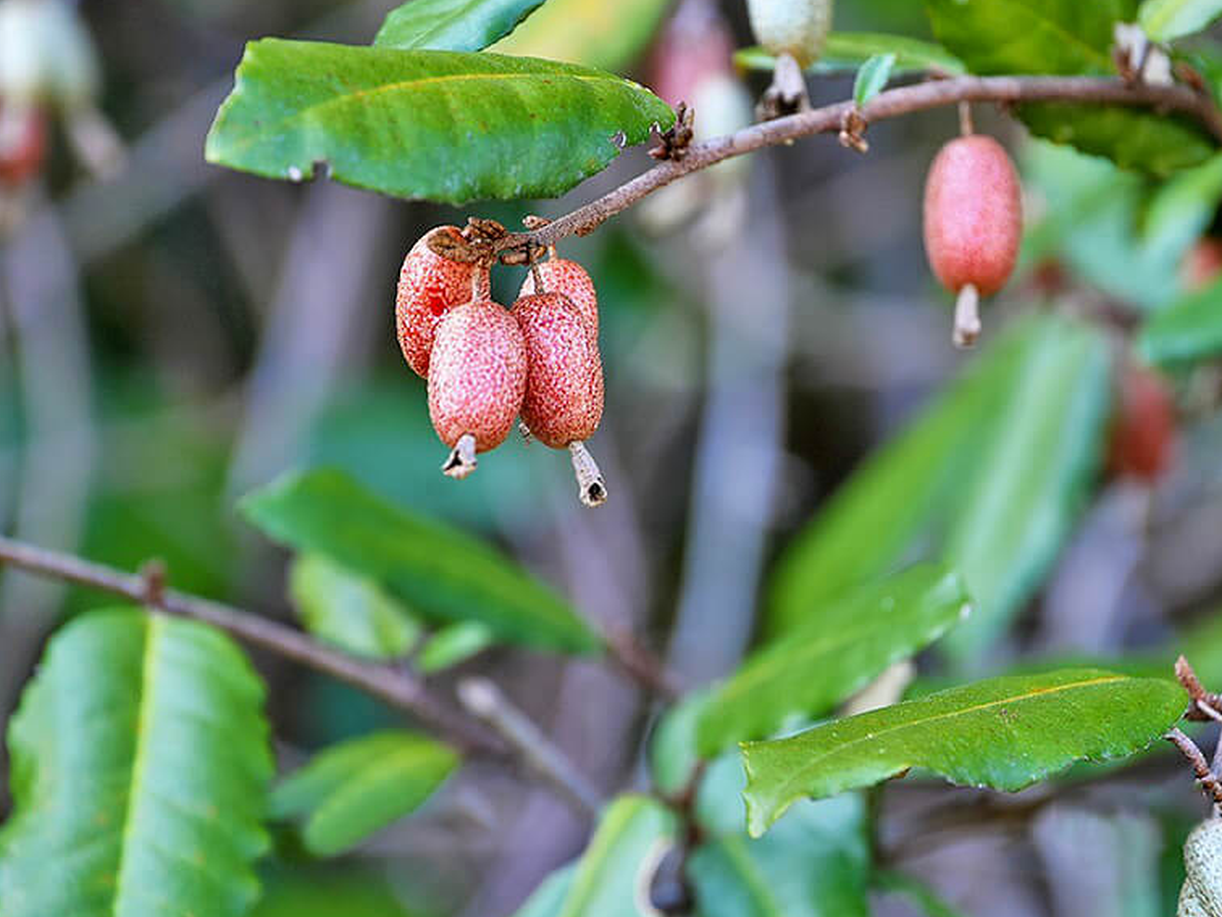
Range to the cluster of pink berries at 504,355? 23.3 cm
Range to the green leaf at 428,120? 23.0 cm
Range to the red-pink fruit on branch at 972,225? 27.7 cm
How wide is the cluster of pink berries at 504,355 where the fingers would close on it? 2.1 cm
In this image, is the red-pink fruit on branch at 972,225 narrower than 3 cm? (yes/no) yes
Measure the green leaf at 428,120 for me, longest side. 4.3 cm
